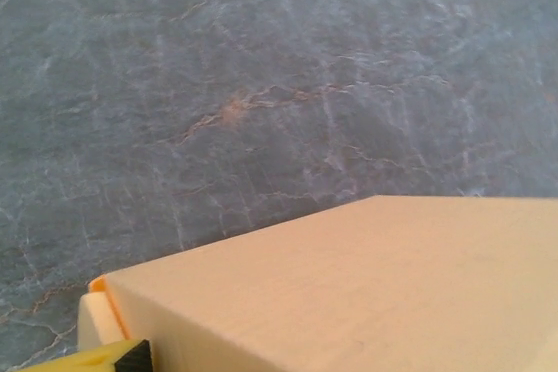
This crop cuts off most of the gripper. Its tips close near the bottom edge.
For the TCP to aim directly at the doubled cardboard seen at [381, 323], the required in-plane correction is 2.0 cm to the right and 1.8 cm up.
The distance from the camera to the doubled cardboard seen at [381, 323] is 7.9 cm.
